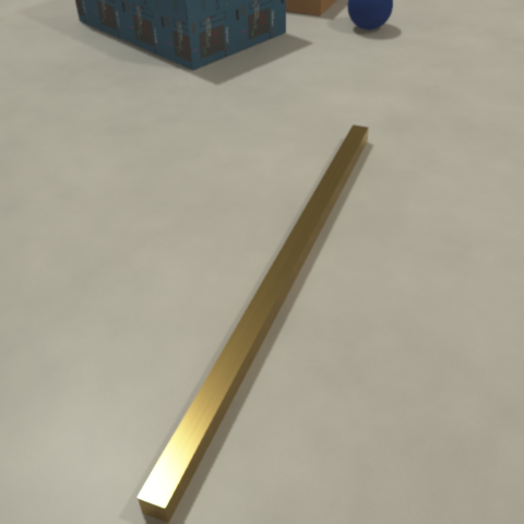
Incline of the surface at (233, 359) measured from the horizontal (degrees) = 0
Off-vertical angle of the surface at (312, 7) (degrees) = 0
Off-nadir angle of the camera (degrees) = 50
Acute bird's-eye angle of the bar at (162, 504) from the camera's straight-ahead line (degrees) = 23
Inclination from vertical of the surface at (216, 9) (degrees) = 0
